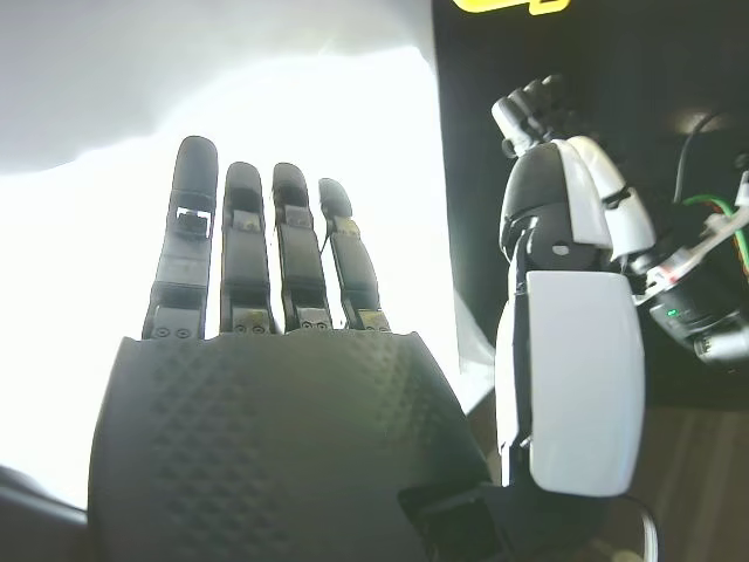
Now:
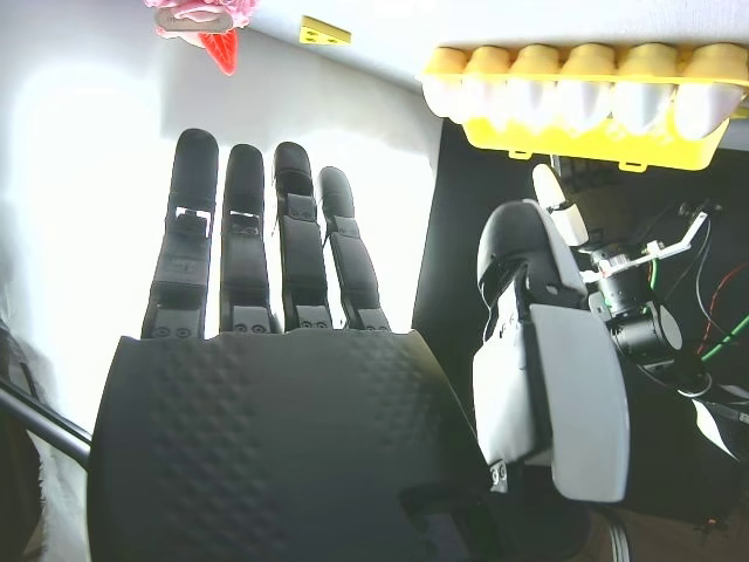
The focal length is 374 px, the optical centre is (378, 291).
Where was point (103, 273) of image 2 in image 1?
[43, 375]
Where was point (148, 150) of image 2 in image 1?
[16, 219]
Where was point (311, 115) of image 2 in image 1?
[223, 71]
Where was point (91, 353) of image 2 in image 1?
[77, 451]
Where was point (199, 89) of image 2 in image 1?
[40, 107]
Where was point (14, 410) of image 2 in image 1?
[37, 514]
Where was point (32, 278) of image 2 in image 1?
out of view
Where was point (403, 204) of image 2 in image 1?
[404, 142]
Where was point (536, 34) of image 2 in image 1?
out of view
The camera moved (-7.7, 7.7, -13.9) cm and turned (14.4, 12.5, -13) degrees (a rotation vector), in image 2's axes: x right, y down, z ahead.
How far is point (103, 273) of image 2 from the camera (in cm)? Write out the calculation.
Match in image 1: (43, 375)
Lens distortion: too large to triangulate
Estimated depth ≈ 34.1 cm
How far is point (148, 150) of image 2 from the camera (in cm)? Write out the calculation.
Match in image 1: (16, 219)
Lens distortion: too large to triangulate
Estimated depth ≈ 34.3 cm
